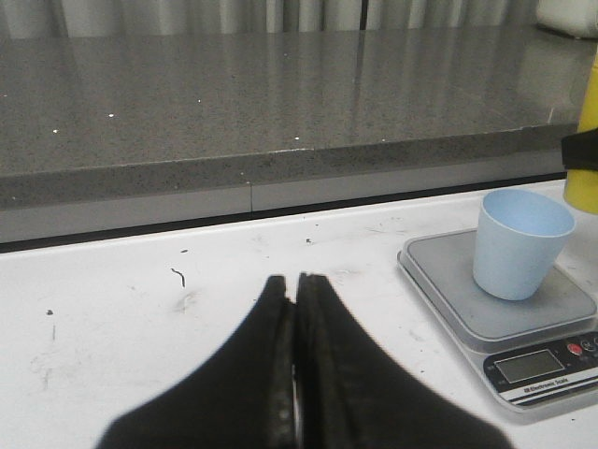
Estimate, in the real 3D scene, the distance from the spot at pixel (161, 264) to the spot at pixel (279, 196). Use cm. Around 16.7 centimeters
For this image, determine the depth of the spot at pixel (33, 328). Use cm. Around 42.9 centimeters
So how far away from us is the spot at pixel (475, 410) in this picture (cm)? Around 36.8 centimeters
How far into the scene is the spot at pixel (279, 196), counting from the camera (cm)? Around 58.7 centimeters
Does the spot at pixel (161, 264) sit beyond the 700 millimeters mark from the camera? No
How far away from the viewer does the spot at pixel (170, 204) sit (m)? Around 0.549 meters
